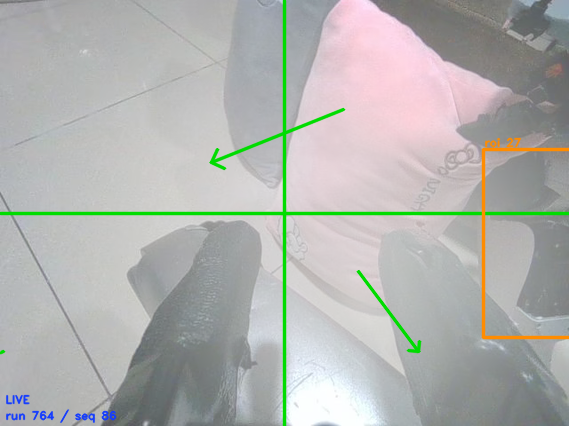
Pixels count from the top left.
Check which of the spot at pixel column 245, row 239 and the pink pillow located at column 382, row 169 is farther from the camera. The pink pillow located at column 382, row 169.
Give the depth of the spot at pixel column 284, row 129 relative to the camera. About 24.1 inches.
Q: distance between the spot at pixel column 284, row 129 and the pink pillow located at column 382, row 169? About 9.5 inches.
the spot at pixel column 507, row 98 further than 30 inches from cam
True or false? False.
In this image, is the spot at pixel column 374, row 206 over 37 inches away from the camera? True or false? False.
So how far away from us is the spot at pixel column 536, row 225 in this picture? About 16.0 inches.
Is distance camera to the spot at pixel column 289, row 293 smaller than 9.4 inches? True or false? True.
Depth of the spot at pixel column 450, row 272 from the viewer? About 2.9 inches.
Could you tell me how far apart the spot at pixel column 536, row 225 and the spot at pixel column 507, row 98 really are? About 6.3 inches.
